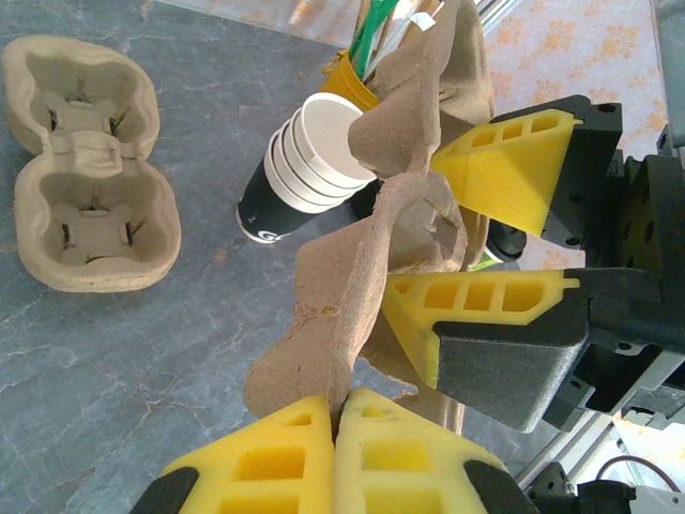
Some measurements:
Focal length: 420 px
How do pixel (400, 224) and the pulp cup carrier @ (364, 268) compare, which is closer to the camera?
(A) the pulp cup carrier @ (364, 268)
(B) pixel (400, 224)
A
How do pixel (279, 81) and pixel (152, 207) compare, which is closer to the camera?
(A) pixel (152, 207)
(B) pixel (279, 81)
A
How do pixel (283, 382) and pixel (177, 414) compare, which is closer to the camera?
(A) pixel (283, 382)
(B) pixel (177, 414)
A
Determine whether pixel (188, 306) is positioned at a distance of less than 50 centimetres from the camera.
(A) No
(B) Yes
B
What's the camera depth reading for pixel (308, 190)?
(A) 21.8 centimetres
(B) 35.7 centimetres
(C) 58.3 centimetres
B
